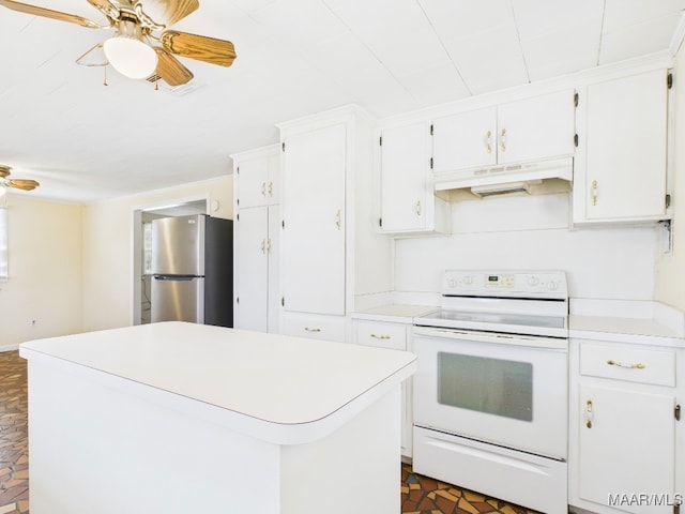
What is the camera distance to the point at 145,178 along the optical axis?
4277 millimetres

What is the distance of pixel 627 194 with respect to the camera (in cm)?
188

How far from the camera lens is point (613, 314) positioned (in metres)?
2.14

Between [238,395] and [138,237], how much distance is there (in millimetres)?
5344

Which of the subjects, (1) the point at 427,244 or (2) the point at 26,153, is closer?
(1) the point at 427,244

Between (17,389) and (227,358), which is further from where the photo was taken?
(17,389)

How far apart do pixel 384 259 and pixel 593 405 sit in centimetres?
153

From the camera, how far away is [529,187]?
226cm

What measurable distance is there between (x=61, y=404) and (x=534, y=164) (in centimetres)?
245

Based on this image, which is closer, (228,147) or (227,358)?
(227,358)

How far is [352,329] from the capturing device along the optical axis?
2.39 metres

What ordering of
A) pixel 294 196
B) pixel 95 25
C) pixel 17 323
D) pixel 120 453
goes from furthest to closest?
pixel 17 323, pixel 294 196, pixel 95 25, pixel 120 453

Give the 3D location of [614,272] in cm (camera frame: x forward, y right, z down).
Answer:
(215, 161, 9)

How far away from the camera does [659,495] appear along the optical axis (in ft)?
5.16

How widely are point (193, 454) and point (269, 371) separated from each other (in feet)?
0.87

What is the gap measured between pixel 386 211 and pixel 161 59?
1608 mm

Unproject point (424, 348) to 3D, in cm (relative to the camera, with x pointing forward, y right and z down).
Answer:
(210, 47, 53)

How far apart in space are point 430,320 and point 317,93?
59.9 inches

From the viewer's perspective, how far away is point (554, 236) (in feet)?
7.64

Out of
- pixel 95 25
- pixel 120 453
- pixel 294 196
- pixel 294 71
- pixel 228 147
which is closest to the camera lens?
pixel 120 453

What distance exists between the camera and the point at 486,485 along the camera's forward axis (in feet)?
6.27

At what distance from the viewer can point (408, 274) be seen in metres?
2.84

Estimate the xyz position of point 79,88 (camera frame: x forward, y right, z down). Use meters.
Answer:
(2.15, -1.54, -0.99)
